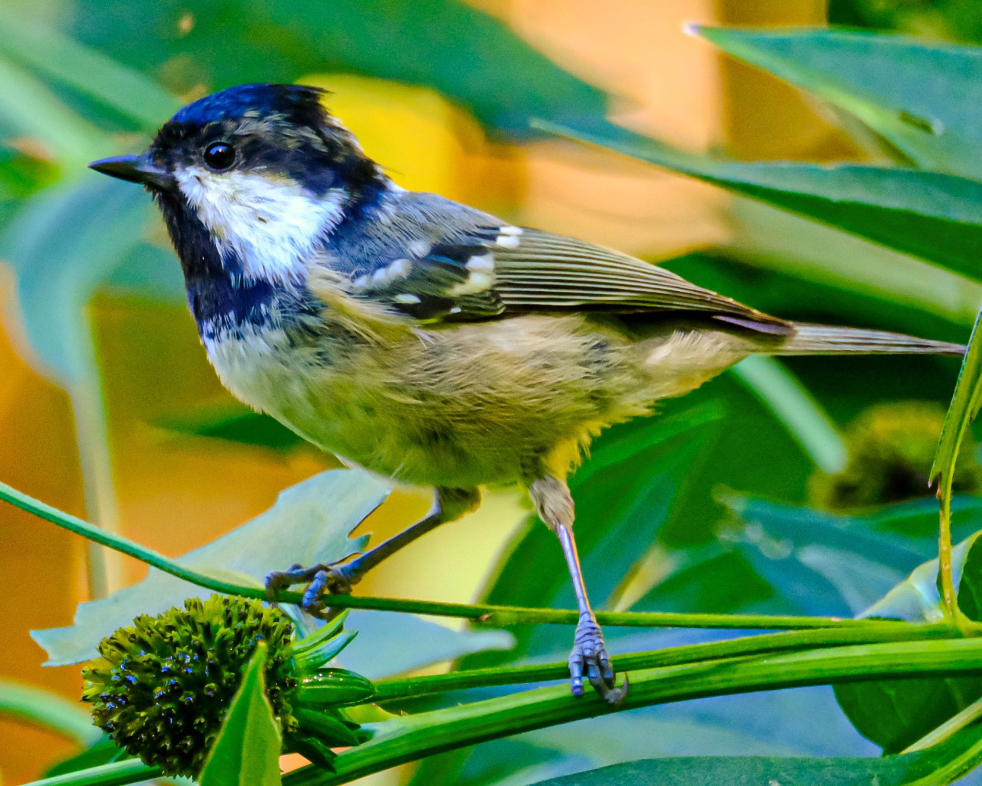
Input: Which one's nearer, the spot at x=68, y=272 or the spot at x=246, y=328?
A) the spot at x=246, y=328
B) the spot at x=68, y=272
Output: A
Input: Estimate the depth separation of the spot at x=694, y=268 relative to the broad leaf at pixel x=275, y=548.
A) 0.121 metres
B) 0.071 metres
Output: B
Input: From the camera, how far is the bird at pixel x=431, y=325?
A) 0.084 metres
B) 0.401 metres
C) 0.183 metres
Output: C
